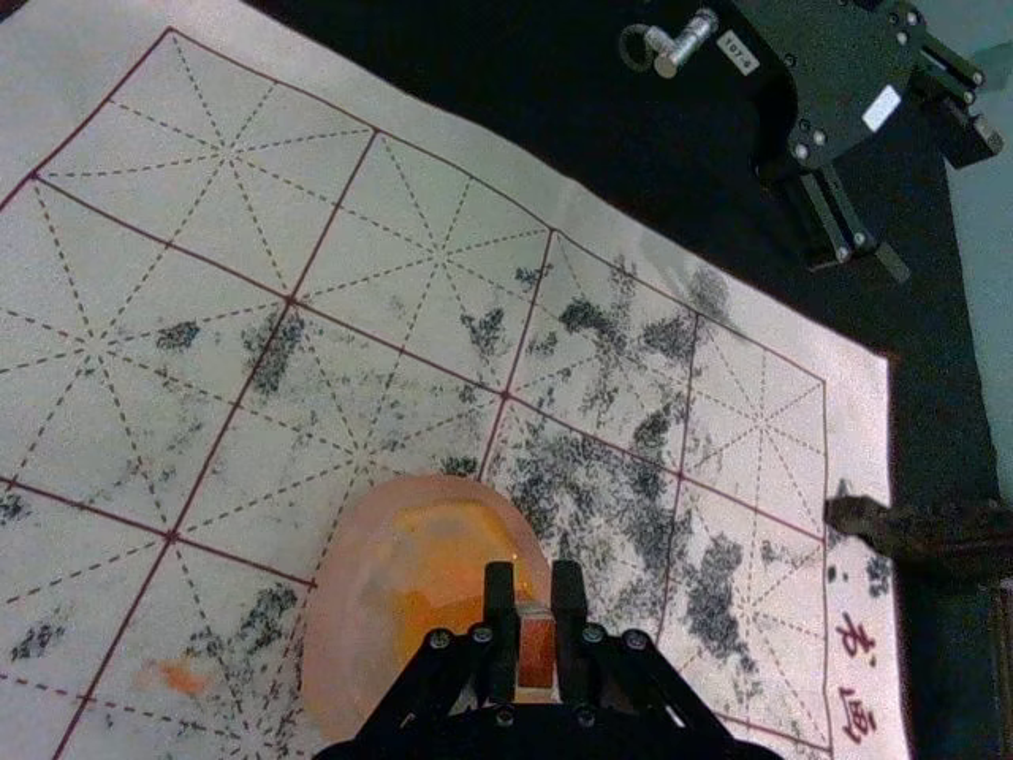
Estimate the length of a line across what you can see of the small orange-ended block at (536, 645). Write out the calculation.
Real size ≈ 2.0 cm
Opposite edges: (535, 688), (538, 610)
Size in pixels = √((538 - 535)² + (688 - 610)²) = 78 px
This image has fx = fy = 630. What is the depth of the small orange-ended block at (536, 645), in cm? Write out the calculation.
Distance = focal length × real size / size in pixels = 630 × 2.0 / 78 = 16.2 cm
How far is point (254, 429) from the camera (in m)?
0.229
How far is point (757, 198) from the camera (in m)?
0.411
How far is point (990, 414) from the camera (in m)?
0.436
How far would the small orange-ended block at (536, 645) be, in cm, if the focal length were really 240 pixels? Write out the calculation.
Distance = focal length × real size / size in pixels = 240 × 2.0 / 78 = 6.2 cm
